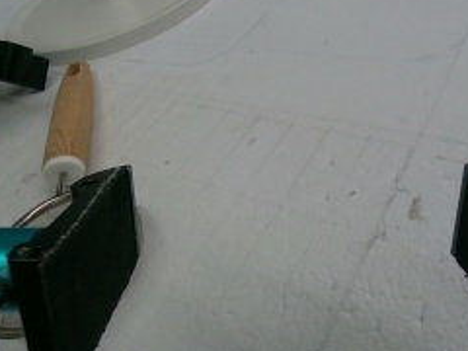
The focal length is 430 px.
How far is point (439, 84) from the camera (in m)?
0.201
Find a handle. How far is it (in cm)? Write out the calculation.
Location: (69, 131)
Edges: (52, 121), (90, 127)
Apparent span = sqrt((90 - 52)^2 + (127 - 121)^2) = 38 px
Physical span ≈ 2.0 cm
Depth = focal length * physical span / apparent span = 430 * 2.0 / 38 = 22.6 cm
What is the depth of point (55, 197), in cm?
21.1
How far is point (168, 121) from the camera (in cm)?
23.6
